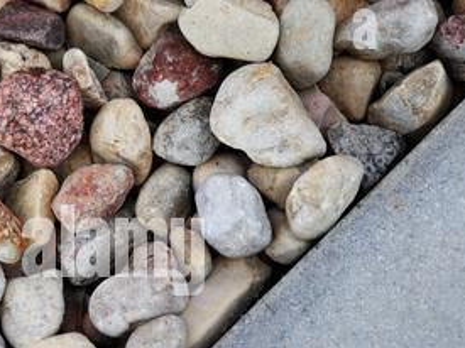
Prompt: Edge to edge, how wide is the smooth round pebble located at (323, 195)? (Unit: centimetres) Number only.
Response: 2.5

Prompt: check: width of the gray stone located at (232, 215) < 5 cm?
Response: Yes

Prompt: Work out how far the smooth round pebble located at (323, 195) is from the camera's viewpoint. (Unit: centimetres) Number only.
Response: 66.1

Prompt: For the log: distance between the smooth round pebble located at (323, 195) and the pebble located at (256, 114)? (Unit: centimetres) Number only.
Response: 4.9

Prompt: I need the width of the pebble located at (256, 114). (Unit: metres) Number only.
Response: 0.037

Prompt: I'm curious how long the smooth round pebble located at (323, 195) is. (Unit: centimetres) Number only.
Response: 4.4

